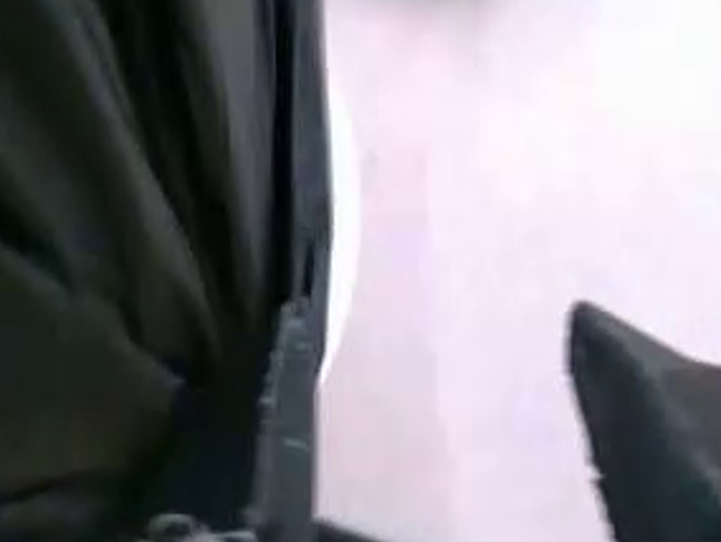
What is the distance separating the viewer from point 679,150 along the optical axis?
478 mm

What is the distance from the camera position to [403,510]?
0.631 metres

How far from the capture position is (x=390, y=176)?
533 mm

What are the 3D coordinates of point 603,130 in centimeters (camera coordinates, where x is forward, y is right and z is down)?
(48.7, 14.0, -6.1)

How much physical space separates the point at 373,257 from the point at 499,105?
11.6 centimetres

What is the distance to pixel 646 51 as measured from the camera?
464 millimetres

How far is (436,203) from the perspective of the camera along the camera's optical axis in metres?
0.533

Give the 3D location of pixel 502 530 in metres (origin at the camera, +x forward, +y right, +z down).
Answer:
(0.612, 0.105, 0.147)

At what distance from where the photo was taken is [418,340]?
573 millimetres

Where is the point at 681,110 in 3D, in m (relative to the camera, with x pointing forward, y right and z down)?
(0.470, 0.179, -0.067)

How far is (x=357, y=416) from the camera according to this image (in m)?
0.610

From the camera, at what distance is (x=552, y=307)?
0.536m

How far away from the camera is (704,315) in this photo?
510mm
